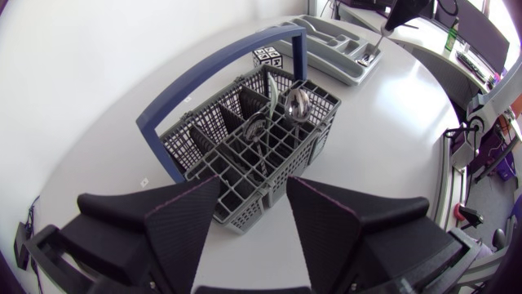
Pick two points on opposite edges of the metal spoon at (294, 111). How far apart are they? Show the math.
Actual size ≈ 2.9 cm
Endpoints: (284, 106), (308, 118)
Size in pixels = sqrt((308 - 284)^2 + (118 - 106)^2) = 27 px
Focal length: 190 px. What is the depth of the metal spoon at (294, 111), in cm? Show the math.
Depth = focal length * actual size / size in pixels = 190 * 2.9 / 27 = 20.4 cm
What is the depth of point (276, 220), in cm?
26.0
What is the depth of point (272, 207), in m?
0.27
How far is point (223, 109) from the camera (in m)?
0.27
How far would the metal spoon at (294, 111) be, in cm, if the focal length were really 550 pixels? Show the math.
Depth = focal length * actual size / size in pixels = 550 * 2.9 / 27 = 59.1 cm
